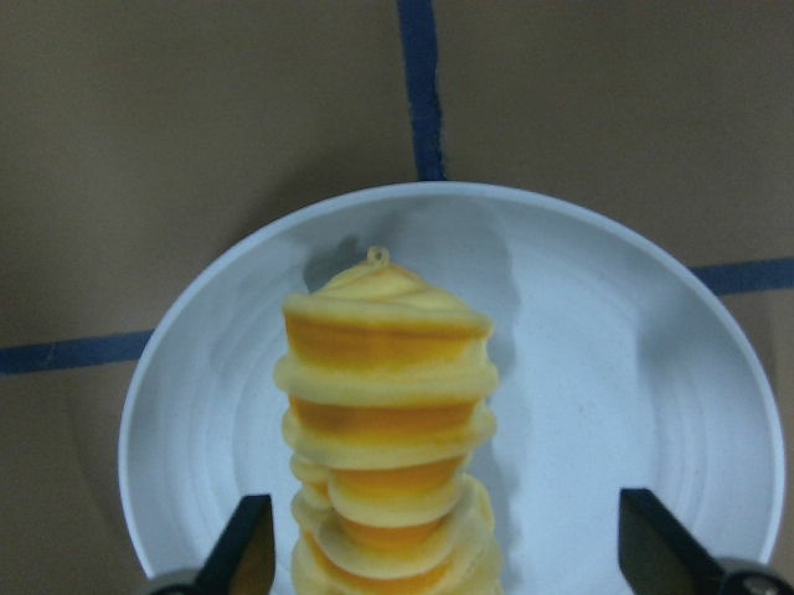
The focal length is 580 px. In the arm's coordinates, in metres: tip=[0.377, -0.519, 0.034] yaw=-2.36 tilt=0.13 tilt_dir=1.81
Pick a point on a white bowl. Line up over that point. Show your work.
White bowl: at (635, 384)
Going straight down, the gripper lands at: (442, 505)
Error right in the picture ~ 0.062 m
Error up in the picture ~ 0.021 m
Picture right, in the arm's axes = (cos(yaw), sin(yaw)) = (cos(-2.36), sin(-2.36)) = (-0.710, -0.704)
Picture up, in the arm's axes = (-sin(yaw), cos(yaw)) = (0.704, -0.710)
Move = error right * picture right + error up * picture up = 0.062 * (-0.710, -0.704) + 0.021 * (0.704, -0.710) = (-0.029, -0.059) m
Goal = tip + move = (0.377, -0.519) + (-0.029, -0.059) = (0.348, -0.578) m
Length of the move = sqrt((-0.029)**2 + (-0.059)**2) = 0.066 m
Already lined up (within 0.02 m)? 0.066 >= 0.02, so no
